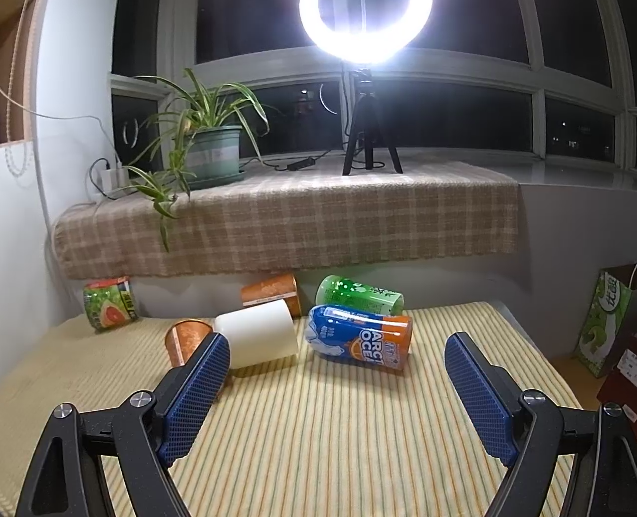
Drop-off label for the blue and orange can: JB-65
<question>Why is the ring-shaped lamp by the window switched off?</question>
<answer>It's actually switched on.</answer>
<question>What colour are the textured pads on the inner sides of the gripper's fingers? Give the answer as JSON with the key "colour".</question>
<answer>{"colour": "blue"}</answer>
<question>How far apart are the tripod at 366,113 and the white cup at 257,337 in real space, point to point, in cm? Number only.</question>
<answer>41.5</answer>
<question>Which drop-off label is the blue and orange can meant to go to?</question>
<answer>The blue and orange can should go to JB-65.</answer>
<question>Taking 100 cm as the threshold, is the tripod at 366,113 beyond it from the camera? Write 1 for yes and 0 for no.</question>
<answer>0</answer>
<question>depth from camera for the green cup at 358,294
[cm] Number only.</question>
<answer>41.3</answer>
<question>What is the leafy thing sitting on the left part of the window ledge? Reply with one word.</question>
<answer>Plant</answer>
<question>Estimate the distance between the camera and the point at 109,303. [cm] Number only.</question>
<answer>43.6</answer>
